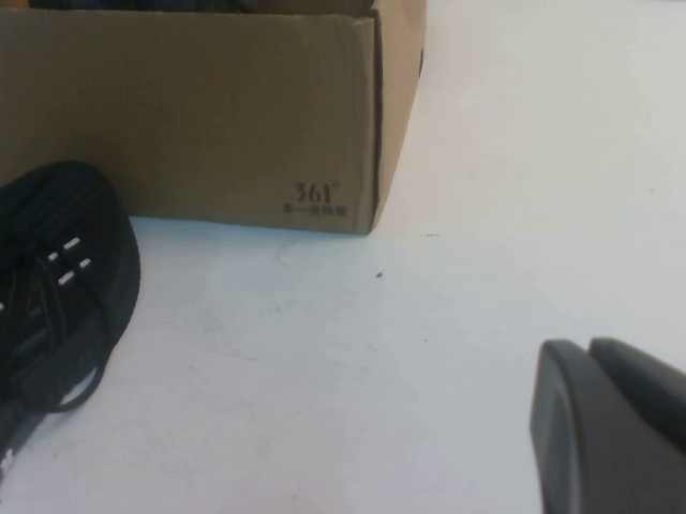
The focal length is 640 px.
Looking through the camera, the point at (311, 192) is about 37.1 cm away.
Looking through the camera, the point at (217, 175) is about 37.6 cm away.
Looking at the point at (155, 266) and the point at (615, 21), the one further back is the point at (615, 21).
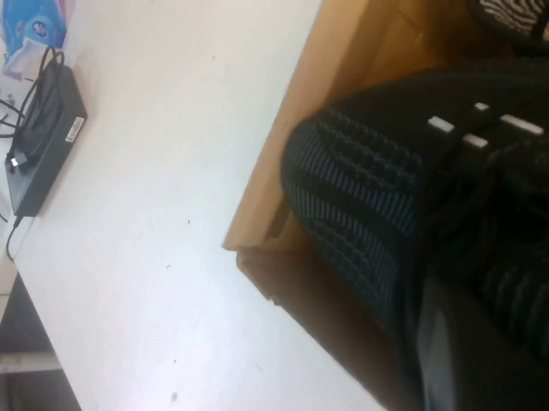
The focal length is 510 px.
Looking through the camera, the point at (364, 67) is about 22.5 cm away.
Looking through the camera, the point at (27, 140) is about 72.4 cm away.
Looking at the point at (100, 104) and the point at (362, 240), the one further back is the point at (100, 104).
